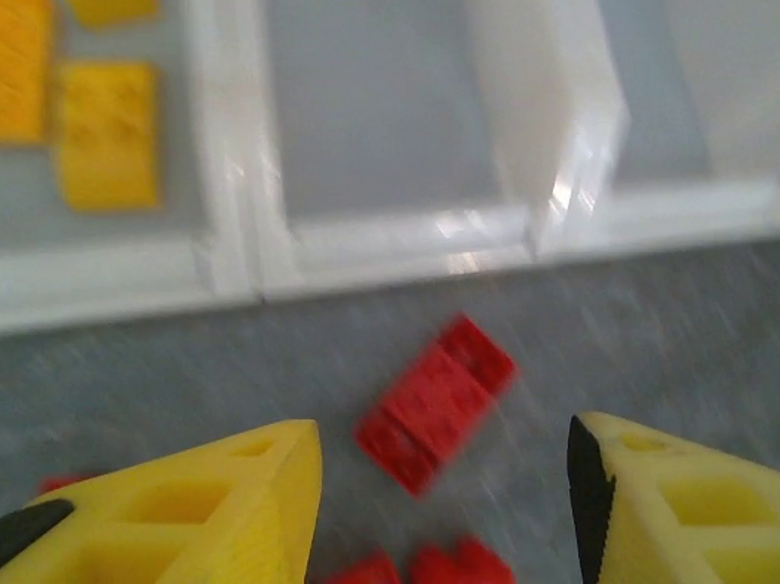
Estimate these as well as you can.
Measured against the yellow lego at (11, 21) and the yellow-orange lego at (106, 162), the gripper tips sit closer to the yellow-orange lego.
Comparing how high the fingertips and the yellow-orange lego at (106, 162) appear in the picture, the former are lower.
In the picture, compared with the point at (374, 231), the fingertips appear lower.
